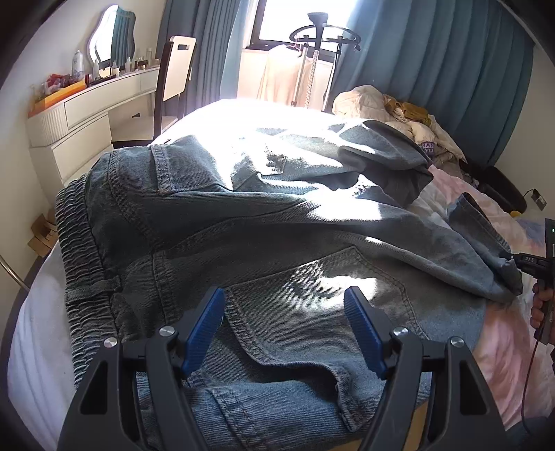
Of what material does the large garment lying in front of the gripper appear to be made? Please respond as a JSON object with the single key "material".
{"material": "denim"}
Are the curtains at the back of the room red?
No, the curtains are blue.
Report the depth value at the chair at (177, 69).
0.722 meters
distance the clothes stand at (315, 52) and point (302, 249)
1.204 meters
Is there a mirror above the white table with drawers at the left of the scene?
Yes, there is.
